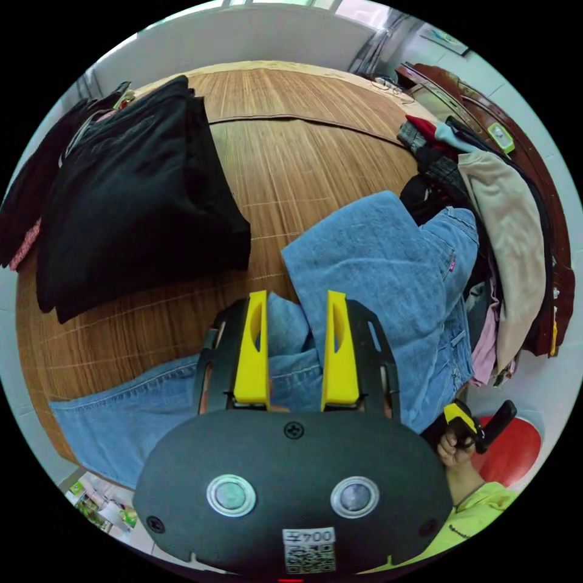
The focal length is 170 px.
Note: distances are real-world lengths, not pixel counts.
Between point (293, 147) and point (255, 146), what's the distance? Roughly is fine. -> They're about 9 centimeters apart.
Is point (201, 300) farther from the camera than point (180, 178), or is it the other way around? -> It would be point (201, 300).
What distance separates point (143, 294) from the camera? Roughly is fine. -> Point (143, 294) sits about 22 centimeters away.
